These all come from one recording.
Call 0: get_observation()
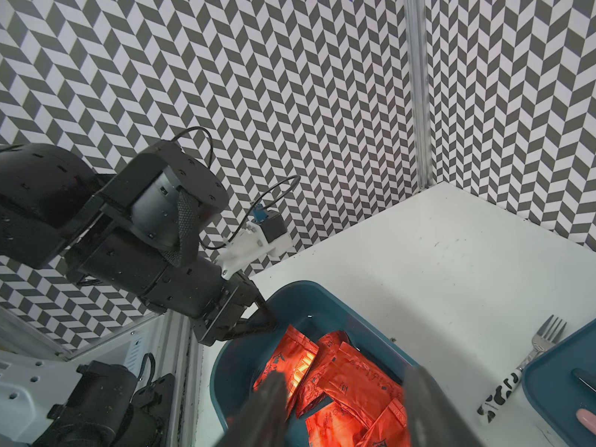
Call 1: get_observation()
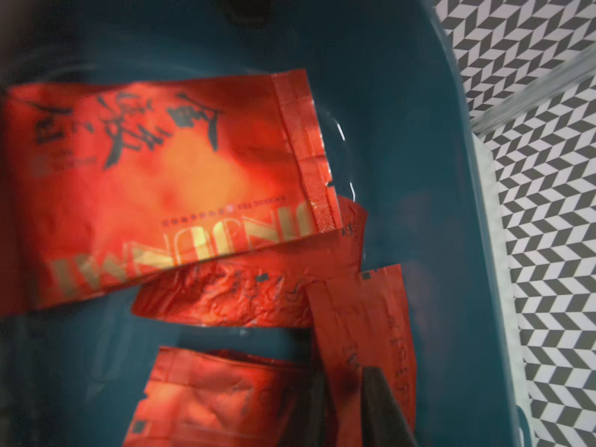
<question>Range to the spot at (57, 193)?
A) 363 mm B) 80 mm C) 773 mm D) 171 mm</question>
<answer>B)</answer>
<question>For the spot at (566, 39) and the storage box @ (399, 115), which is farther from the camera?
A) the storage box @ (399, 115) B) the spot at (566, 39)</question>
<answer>B)</answer>
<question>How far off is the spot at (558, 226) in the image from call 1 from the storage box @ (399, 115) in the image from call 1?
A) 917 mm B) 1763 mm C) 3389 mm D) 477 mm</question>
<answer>D)</answer>
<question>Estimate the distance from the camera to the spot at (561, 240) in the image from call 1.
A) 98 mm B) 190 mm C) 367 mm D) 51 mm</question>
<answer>C)</answer>
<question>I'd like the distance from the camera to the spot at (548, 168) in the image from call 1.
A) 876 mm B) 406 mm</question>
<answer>B)</answer>
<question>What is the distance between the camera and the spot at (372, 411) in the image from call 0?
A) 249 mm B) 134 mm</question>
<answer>A)</answer>
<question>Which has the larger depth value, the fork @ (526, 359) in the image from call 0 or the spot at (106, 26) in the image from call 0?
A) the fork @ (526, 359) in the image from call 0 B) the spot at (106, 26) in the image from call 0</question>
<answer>B)</answer>
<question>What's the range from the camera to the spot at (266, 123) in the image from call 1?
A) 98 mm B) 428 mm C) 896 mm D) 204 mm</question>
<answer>A)</answer>
